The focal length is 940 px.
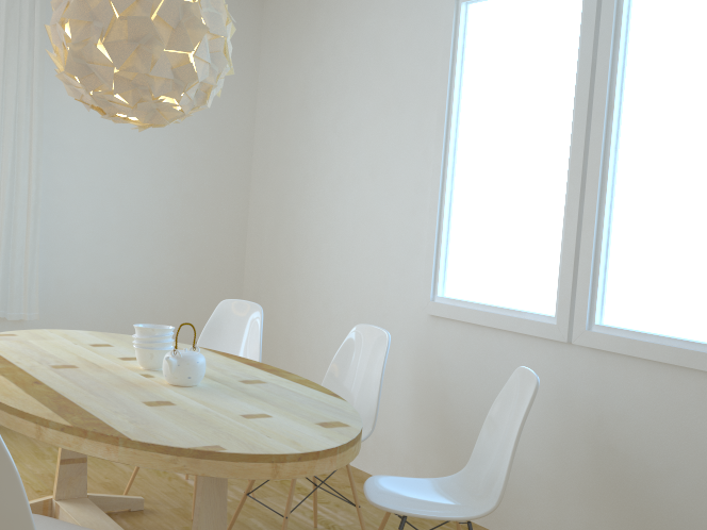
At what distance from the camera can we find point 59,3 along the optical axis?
3.09 m

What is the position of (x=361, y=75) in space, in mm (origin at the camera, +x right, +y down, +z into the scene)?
(43, -1039, 5142)

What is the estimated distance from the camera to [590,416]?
3.79 m

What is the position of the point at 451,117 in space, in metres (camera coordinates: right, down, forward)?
(0.47, -0.70, 4.48)

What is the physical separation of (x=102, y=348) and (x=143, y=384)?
0.75m

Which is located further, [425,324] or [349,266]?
[349,266]

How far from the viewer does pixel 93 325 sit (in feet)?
18.3

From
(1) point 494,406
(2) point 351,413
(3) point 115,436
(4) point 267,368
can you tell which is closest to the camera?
(3) point 115,436

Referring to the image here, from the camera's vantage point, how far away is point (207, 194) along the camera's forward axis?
594 cm

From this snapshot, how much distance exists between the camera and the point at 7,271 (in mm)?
5181

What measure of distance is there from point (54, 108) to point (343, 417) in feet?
10.8

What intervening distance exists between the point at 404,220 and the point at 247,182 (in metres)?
1.64

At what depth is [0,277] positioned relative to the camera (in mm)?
5127

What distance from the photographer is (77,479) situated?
384cm

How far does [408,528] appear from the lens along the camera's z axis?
415 centimetres

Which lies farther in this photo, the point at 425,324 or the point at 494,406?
the point at 425,324

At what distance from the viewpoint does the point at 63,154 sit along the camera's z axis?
5.39 m

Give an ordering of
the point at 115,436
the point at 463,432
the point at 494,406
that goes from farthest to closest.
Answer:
the point at 463,432 → the point at 494,406 → the point at 115,436

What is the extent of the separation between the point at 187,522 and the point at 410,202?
188 centimetres

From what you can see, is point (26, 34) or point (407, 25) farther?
point (26, 34)

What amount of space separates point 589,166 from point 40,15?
3.19 m

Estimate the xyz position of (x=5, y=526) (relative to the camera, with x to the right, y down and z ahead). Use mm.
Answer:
(-758, 570, 2034)

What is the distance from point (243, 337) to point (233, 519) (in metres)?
0.95
